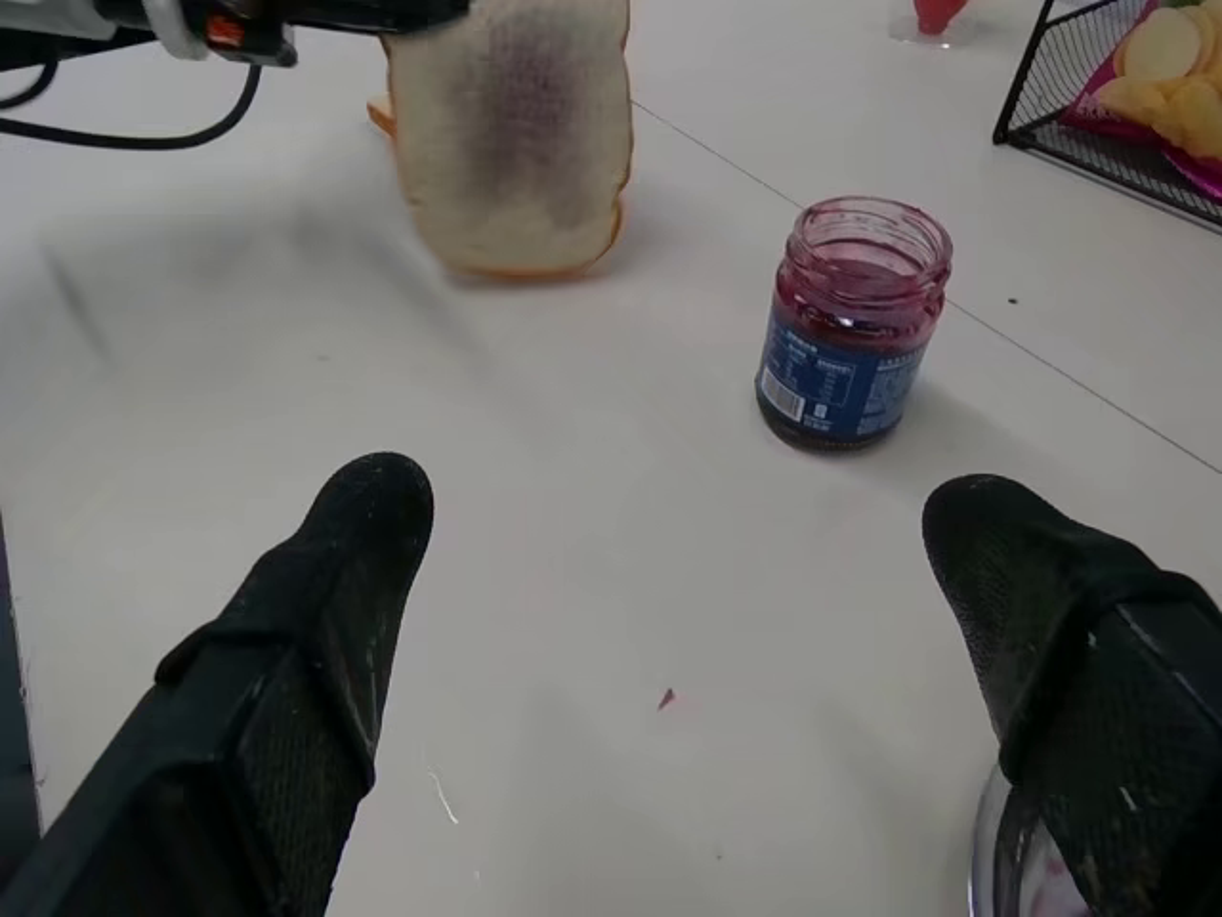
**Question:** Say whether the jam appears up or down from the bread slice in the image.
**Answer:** down

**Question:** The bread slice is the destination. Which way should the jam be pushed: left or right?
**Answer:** left

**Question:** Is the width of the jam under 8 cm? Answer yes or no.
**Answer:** yes

